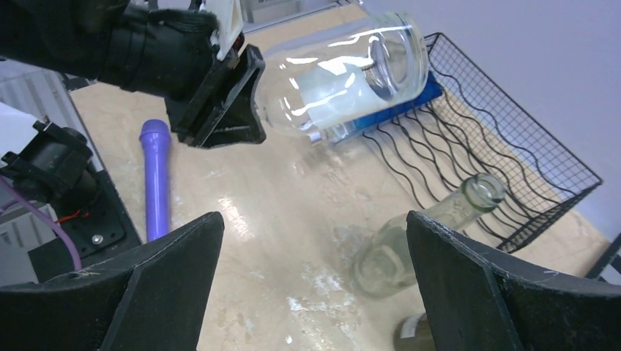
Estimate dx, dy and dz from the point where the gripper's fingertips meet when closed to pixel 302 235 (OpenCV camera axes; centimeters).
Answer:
(-2.0, 6.5, 37.3)

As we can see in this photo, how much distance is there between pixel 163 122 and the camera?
545mm

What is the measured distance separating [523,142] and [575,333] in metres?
0.76

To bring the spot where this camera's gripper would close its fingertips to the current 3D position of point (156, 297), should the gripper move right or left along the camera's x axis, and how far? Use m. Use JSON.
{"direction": "left", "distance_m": 0.043}

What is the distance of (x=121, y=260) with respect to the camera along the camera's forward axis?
0.291ft

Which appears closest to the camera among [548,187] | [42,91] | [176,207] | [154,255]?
[154,255]

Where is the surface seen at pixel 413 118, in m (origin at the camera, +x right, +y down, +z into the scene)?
(0.207, -0.131, 0.678)

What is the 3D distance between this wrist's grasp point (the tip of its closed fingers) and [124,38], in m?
0.17

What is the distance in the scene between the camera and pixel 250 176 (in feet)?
1.83

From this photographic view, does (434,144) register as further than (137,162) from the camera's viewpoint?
Yes

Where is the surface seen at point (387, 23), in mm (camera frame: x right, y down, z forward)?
(75, -166, 335)

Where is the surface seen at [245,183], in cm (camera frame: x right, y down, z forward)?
(-12.2, 0.7, 55.1)

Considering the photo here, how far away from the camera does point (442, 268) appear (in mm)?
107

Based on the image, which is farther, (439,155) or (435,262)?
(439,155)

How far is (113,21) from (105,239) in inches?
15.15

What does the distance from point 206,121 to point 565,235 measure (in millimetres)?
676

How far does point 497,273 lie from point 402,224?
0.30 metres

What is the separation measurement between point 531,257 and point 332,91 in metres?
0.50

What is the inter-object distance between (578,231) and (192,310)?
2.428 feet

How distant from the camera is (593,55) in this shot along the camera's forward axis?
1.729 feet

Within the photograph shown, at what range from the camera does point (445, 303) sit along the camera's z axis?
0.342ft

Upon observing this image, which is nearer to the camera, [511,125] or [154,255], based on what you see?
[154,255]

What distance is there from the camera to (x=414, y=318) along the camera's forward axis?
1.390 feet

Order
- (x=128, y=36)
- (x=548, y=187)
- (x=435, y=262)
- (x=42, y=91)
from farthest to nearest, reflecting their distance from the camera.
(x=548, y=187), (x=42, y=91), (x=128, y=36), (x=435, y=262)

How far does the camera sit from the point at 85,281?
0.07 metres

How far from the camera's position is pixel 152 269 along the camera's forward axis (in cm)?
8.8

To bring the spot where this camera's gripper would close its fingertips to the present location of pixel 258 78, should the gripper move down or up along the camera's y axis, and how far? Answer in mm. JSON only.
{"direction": "up", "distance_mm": 102}
